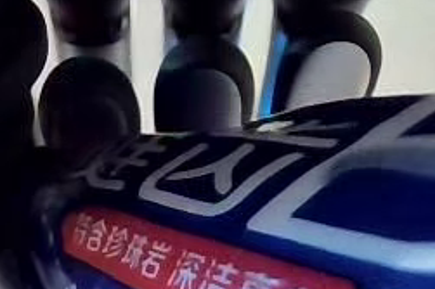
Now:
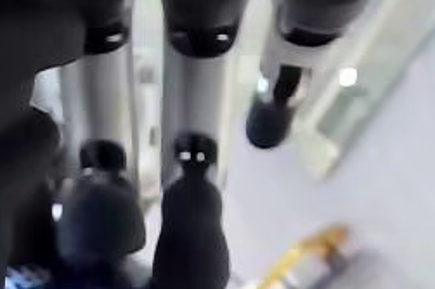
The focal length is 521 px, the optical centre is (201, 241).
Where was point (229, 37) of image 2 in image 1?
on the gripper
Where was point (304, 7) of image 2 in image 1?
on the gripper
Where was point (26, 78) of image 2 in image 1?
on the gripper
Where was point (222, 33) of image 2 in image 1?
on the gripper
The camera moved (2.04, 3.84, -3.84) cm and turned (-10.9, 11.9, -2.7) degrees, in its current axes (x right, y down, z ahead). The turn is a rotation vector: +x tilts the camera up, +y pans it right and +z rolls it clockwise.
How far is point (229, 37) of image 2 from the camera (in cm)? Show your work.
Same point in image 1: it moves with the camera, so can't triangulate
Depth ≈ 11.4 cm
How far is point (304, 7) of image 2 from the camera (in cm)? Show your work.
Same point in image 1: it moves with the camera, so can't triangulate
Depth ≈ 9.7 cm
